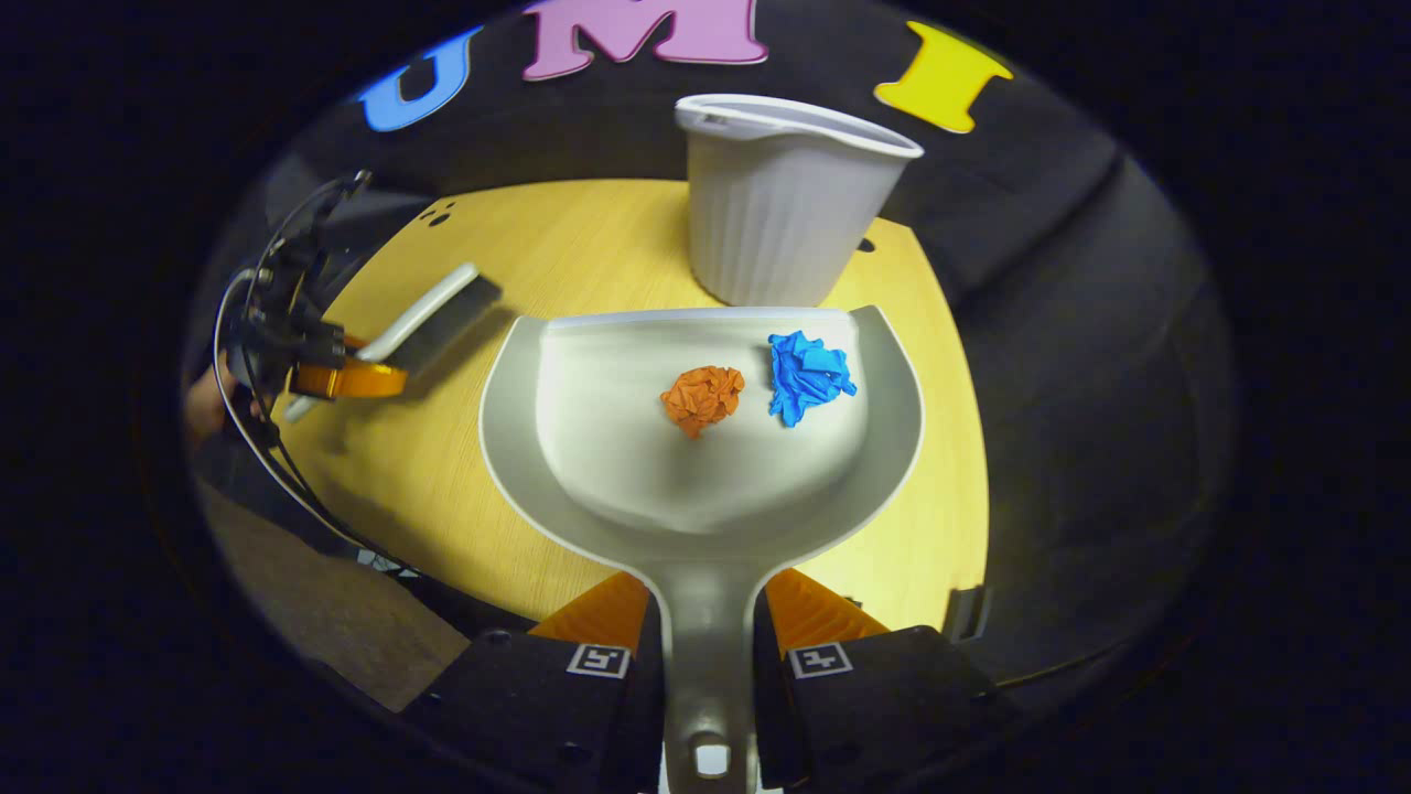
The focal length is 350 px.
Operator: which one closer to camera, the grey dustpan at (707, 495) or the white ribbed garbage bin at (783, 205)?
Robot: The grey dustpan
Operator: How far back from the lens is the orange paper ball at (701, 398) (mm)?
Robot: Roughly 182 mm
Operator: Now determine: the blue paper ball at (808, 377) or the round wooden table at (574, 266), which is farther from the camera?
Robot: The round wooden table
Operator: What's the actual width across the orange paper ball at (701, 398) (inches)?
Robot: Roughly 1.8 in
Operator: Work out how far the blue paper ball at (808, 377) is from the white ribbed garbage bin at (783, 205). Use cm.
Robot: Roughly 13.4 cm
